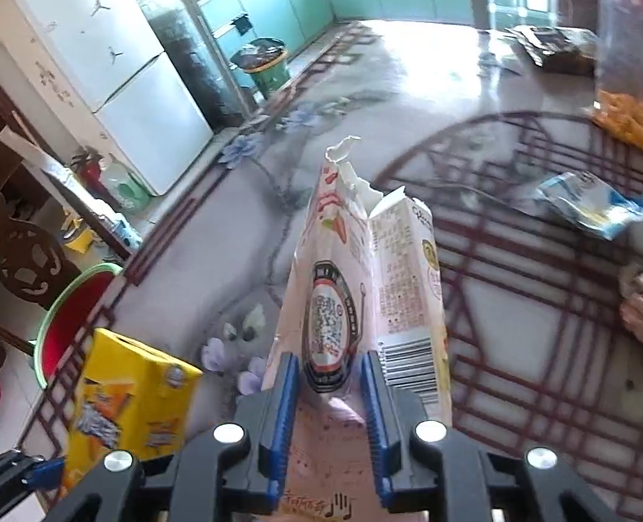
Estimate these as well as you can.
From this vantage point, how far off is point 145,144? 63.5 inches
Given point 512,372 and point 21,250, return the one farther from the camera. point 21,250
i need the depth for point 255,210 14.8 inches
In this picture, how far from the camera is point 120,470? 2.4 inches
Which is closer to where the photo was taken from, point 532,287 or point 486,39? point 532,287
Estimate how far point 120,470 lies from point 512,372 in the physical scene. 9.2 inches
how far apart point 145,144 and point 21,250 46.0 inches
